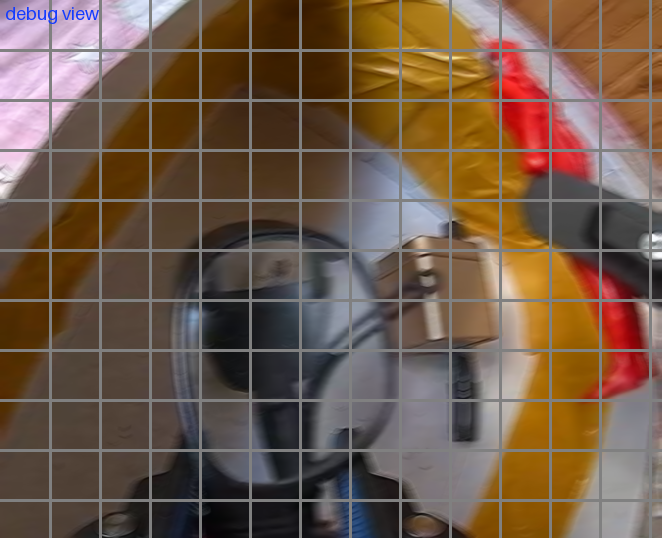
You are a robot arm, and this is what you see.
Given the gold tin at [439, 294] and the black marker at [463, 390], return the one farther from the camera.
the black marker
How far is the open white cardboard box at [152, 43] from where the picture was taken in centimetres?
That's 10.5 cm.
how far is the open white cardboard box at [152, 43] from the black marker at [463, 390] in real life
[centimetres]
My estimate is 22.6 cm.
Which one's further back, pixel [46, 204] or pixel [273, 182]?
Pixel [273, 182] sits farther back.
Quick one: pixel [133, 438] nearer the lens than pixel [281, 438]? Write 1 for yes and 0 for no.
0
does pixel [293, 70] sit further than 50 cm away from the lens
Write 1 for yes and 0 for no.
0
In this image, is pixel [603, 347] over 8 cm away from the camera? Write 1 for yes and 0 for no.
1
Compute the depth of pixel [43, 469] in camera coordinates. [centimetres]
It's 14.7 cm away.
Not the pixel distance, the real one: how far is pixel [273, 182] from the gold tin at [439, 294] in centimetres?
It comes to 10.6 cm.
